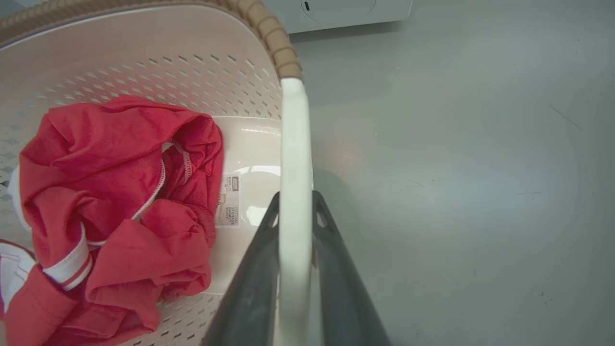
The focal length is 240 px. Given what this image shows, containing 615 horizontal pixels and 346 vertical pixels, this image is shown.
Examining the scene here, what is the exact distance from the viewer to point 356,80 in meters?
0.25

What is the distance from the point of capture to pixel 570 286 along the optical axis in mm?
207

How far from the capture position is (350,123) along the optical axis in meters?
0.25

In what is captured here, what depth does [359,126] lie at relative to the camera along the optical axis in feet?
0.82
